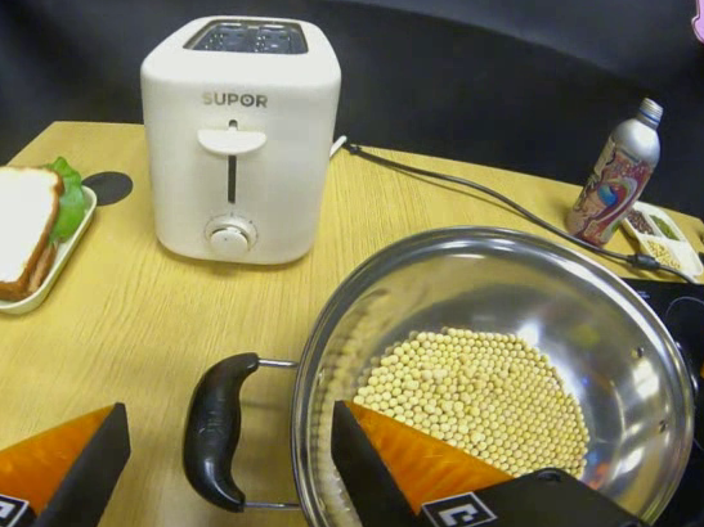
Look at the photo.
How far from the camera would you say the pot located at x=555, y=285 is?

27.2 cm

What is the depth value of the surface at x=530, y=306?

28.0 cm

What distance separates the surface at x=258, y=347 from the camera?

23.9 cm

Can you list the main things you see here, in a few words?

Toaster, metal pot of beans, bottle, sandwich, divided dish, power cord

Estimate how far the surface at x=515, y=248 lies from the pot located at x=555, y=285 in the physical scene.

4.6 cm

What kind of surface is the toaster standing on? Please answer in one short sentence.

It is standing on a light wood-grain tabletop.

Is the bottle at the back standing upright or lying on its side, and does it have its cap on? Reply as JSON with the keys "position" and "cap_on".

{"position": "upright", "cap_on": true}

